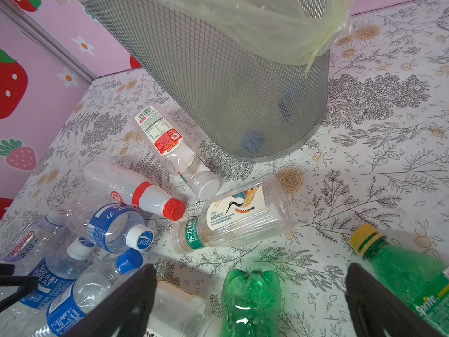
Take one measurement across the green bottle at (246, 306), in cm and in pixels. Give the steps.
Actual span ≈ 5.9 cm
Edge pixels: (221, 305), (280, 308)
Apparent span = √((280 - 221)² + (308 - 305)²) = 59 px
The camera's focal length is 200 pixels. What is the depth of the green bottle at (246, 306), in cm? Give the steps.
Depth = focal length · actual span / apparent span = 200 · 5.9 / 59 = 20.0 cm
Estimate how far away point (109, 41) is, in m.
0.60
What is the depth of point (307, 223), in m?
0.25
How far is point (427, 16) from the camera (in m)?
0.33
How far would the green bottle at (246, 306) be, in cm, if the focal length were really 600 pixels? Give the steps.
Depth = focal length · actual span / apparent span = 600 · 5.9 / 59 = 60.0 cm
